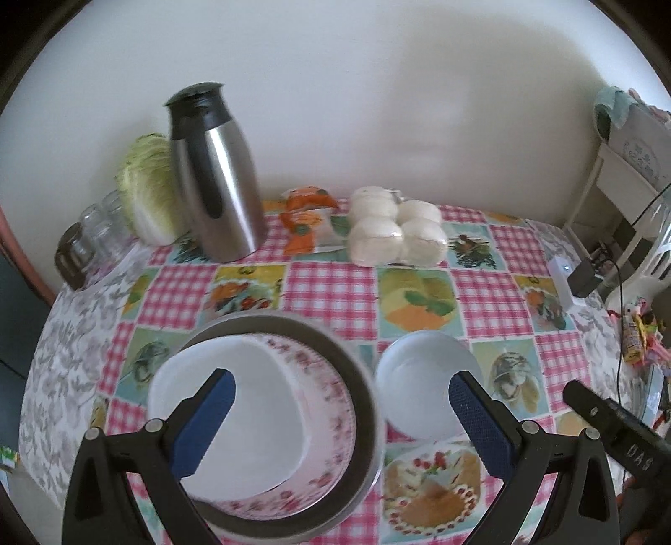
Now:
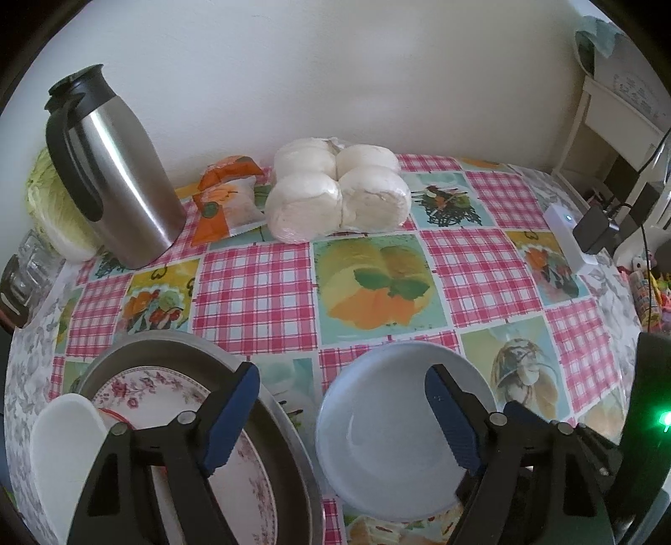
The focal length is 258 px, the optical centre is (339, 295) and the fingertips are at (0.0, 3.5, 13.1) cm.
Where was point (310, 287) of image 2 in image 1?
[373, 298]
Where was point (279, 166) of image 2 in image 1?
[358, 208]
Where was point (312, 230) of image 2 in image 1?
[378, 259]
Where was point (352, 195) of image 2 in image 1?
[410, 239]
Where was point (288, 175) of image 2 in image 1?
[366, 217]
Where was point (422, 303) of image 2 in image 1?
[447, 319]
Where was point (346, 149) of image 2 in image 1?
[406, 201]
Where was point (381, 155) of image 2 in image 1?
[430, 210]
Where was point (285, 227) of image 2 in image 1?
[362, 255]
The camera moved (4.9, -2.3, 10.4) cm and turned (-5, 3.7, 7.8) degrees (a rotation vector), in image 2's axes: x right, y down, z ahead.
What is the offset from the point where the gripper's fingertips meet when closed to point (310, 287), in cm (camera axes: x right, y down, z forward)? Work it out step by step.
Match in image 1: (373, 298)
Lens distortion: small
Without the rotation = (373, 298) rotated by (5, -3.7, -7.8) degrees = (355, 272)
Parallax in x = 355 - 310 = 45 px
Pixels from centre = 355 - 339 = 16 px
Depth = (focal length * move right - pixels from centre * move ahead) / parallax = (258 * 4.9 - 16 * 10.4) / 45 = (1264.2 - 166.4) / 45 = 1097.8 / 45 = 24.4 cm
Right of the camera = (x - centre x) * depth / focal length = (310 - 339) * 24.4 / 258 = -2.7 cm
Down from the camera = (y - centre y) * depth / focal length = (287 - 295) * 24.4 / 258 = -0.8 cm
From the fingertips = (right, down, depth) - fingertips = (-2.7, -0.8, 24.4) - (0.0, 3.5, 13.1) = (-2.7, -4.3, 11.3) cm
Would closing now pinch that exact spot? no
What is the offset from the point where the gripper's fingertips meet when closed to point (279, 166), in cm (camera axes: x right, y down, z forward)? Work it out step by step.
Match in image 1: (358, 208)
Lens distortion: too large to triangulate
Depth by eye: about 25.1 cm
Right of the camera: about -6.6 cm
Down from the camera: about -14.1 cm
From the fingertips = (right, down, depth) - fingertips = (-6.6, -14.1, 25.1) - (0.0, 3.5, 13.1) = (-6.6, -17.6, 12.0) cm
Would closing now pinch that exact spot? no
